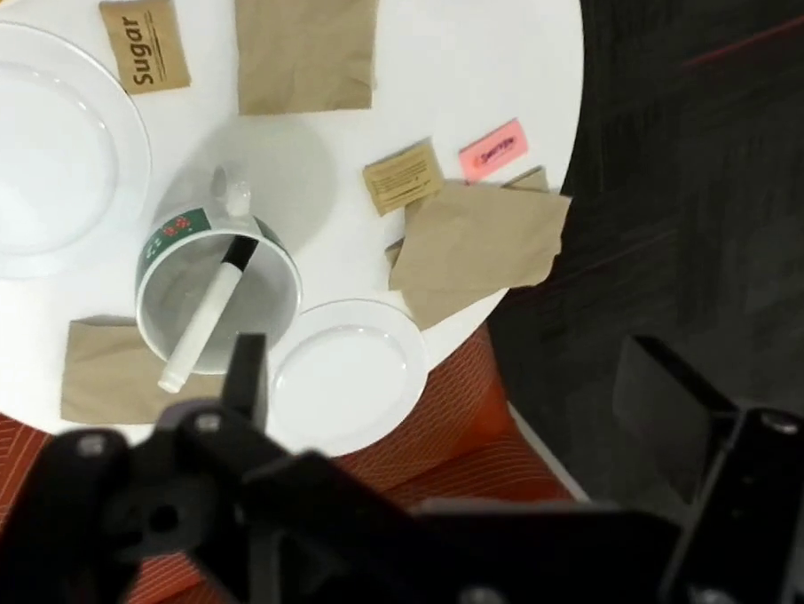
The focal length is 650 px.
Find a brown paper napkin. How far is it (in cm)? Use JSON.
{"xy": [303, 3], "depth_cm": 46.9}
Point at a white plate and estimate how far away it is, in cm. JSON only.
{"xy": [11, 158], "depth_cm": 46.6}
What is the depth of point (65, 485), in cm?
9.7
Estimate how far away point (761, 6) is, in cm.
139.9
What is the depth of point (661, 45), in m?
1.378
